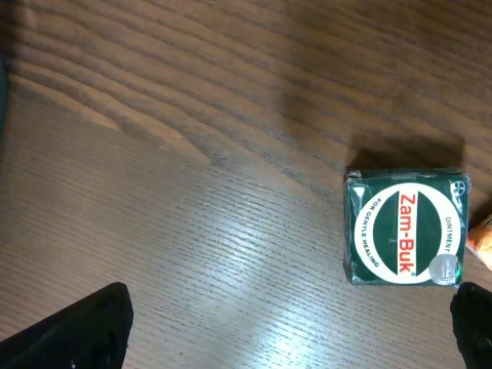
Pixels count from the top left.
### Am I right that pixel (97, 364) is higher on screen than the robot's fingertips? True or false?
False.

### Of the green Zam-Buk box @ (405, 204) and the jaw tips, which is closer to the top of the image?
The green Zam-Buk box @ (405, 204) is closer to the top edge than the jaw tips.

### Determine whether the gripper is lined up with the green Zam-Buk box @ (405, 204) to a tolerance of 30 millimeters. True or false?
false

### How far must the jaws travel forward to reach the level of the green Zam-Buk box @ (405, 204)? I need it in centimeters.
The green Zam-Buk box @ (405, 204): 8.0 centimeters.

